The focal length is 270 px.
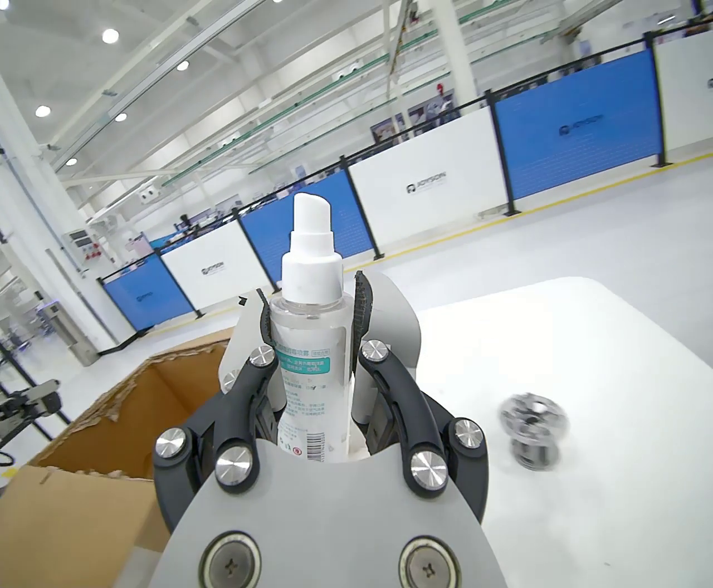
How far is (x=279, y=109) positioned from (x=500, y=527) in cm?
584.8

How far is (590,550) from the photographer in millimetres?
177

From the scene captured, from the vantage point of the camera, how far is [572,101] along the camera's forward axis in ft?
7.211

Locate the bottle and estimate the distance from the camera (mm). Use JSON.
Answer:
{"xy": [308, 344], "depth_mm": 105}

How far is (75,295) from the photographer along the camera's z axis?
142.36 inches

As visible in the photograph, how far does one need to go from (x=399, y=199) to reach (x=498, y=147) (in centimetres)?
105.4

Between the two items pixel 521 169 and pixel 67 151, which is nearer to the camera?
pixel 521 169

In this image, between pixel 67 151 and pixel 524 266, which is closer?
pixel 524 266

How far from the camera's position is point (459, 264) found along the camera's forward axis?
86.25 inches

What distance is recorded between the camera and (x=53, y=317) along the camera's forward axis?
360.6 centimetres

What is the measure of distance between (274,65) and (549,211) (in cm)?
459.4

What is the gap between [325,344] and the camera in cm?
10.6

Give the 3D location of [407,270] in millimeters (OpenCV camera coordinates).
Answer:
(605, -130, 2479)

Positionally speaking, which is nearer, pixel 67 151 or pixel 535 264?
pixel 535 264

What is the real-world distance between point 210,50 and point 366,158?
3190mm

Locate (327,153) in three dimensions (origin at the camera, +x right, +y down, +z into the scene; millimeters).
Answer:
(-259, -2438, 4942)

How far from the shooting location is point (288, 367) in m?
0.109

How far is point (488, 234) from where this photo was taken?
248.2cm
